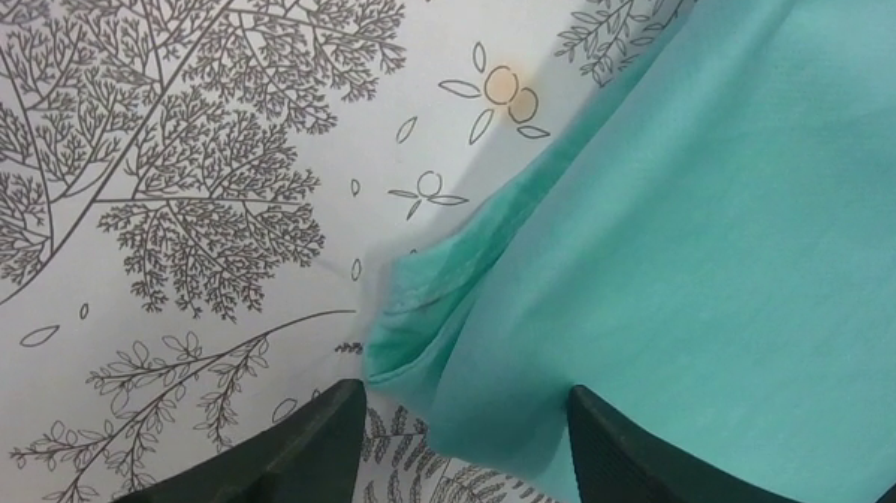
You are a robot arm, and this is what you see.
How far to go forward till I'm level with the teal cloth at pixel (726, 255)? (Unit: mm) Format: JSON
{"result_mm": 32}
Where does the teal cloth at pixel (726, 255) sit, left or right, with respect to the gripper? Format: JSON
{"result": "right"}
